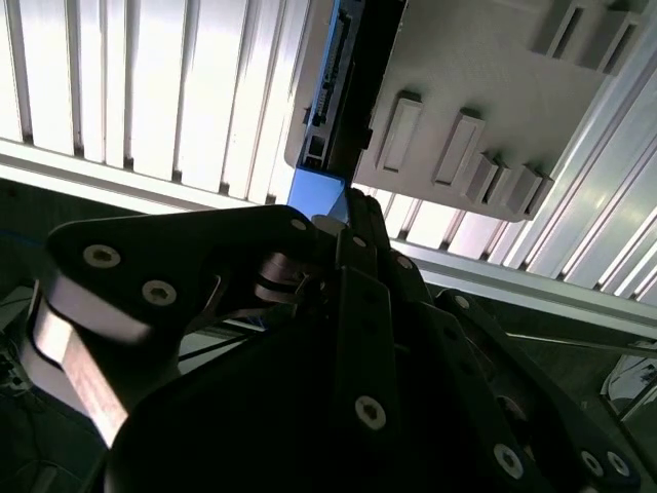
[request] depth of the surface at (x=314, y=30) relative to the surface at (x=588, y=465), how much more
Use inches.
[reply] Approximately 8 inches.
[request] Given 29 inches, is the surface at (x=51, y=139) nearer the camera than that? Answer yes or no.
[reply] Yes.
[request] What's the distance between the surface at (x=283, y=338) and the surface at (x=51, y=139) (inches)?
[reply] Approximately 13 inches.
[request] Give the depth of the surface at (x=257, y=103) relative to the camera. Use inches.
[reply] Approximately 12 inches.
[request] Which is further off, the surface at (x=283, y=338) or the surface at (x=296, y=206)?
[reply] The surface at (x=296, y=206).
